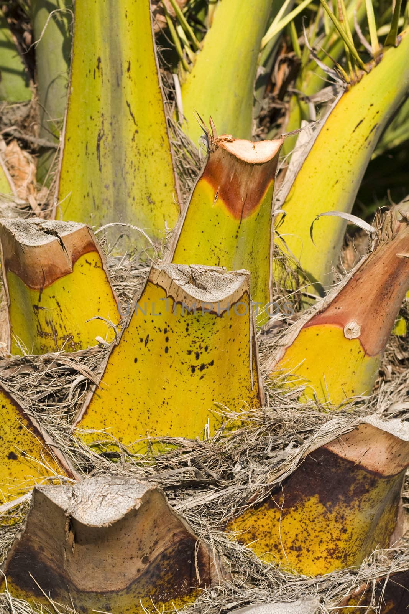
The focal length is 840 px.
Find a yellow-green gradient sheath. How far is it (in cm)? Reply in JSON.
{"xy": [178, 360], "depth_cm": 43.1}
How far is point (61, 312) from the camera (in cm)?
47.0
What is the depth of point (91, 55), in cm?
50.5
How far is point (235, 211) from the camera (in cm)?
46.9
